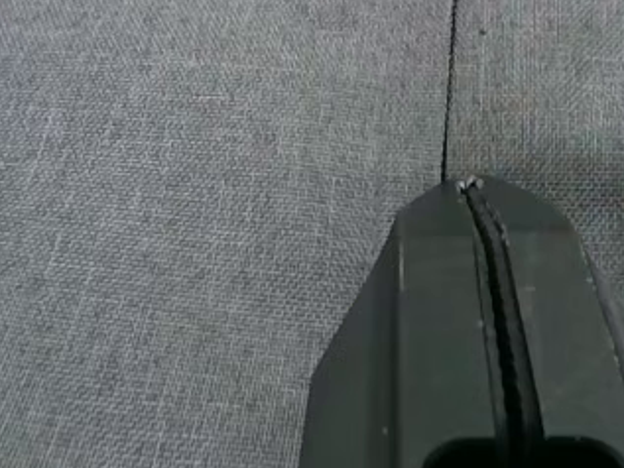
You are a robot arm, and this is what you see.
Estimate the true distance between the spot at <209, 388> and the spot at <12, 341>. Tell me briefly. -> Approximately 1.0 inches.
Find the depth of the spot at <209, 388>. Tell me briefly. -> Looks like 3.7 inches.
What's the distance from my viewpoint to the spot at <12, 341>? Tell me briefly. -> It's 4.0 inches away.
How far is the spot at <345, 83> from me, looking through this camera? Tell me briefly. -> Roughly 4.3 inches from the viewpoint.
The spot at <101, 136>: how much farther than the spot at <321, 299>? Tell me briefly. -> Approximately 0.9 inches.
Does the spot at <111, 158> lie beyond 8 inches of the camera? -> No.
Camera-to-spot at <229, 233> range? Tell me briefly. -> It's 4.0 inches away.
